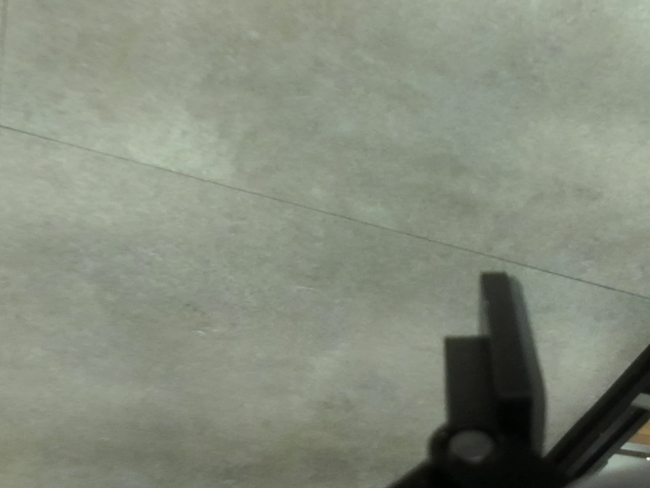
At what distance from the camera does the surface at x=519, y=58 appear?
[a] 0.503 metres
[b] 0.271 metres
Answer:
[b] 0.271 metres
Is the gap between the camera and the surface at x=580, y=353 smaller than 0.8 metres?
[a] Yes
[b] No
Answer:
[a] Yes
